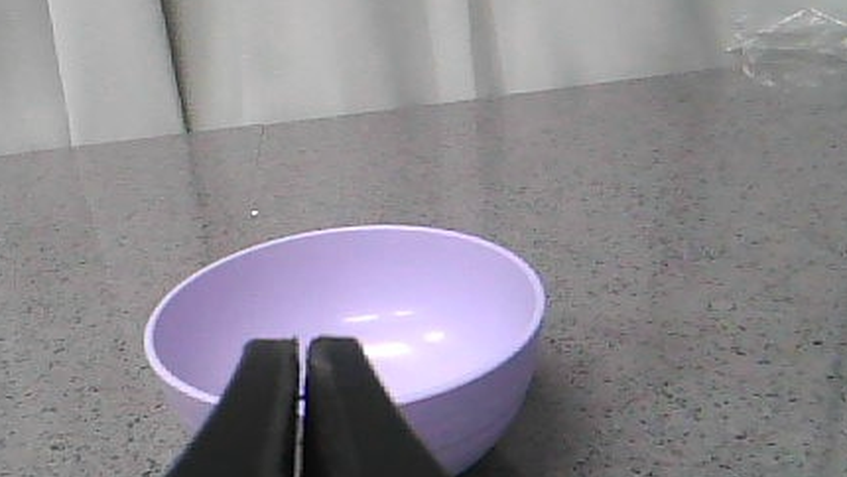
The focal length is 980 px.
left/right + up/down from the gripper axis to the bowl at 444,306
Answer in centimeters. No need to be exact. 5 centimeters to the right, 11 centimeters down
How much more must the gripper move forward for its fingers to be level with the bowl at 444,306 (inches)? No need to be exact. about 9 inches
